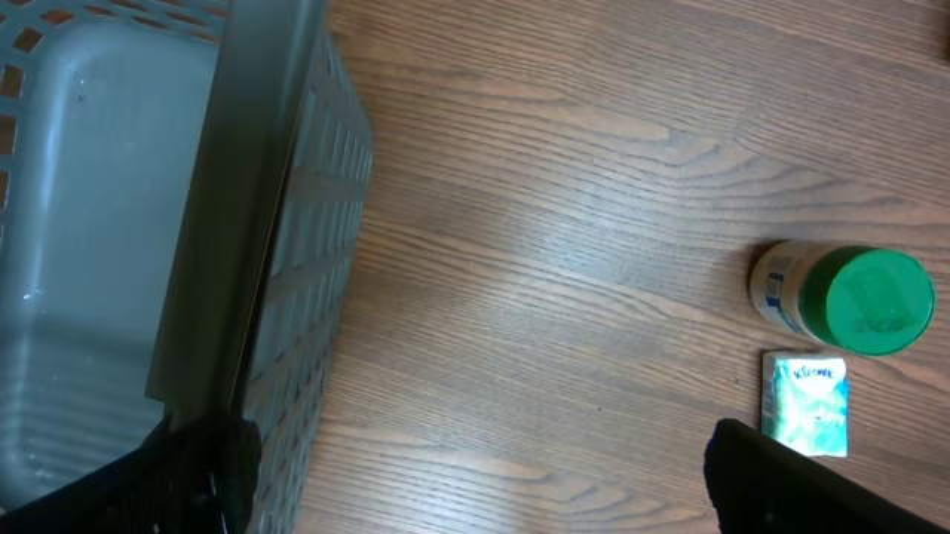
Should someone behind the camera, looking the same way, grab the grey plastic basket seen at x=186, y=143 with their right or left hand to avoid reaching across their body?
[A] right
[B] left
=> [B]
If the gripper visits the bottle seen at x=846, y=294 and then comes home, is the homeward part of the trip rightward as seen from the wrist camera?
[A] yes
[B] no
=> [B]
